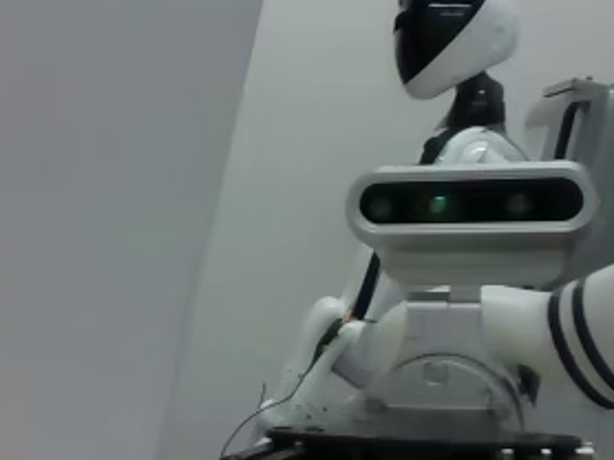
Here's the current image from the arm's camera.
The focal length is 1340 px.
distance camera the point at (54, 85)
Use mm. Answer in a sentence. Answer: The range from the camera to the point at (54, 85) is 843 millimetres.
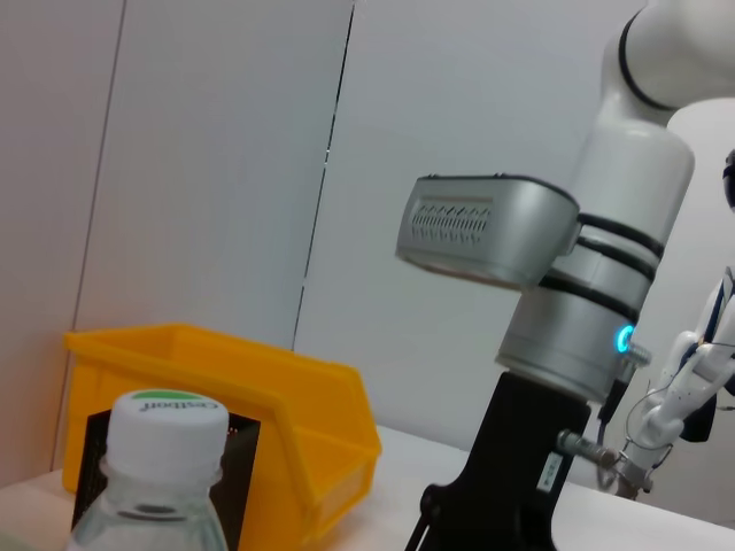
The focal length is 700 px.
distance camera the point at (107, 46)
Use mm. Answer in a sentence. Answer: The range from the camera to the point at (107, 46) is 550 millimetres.
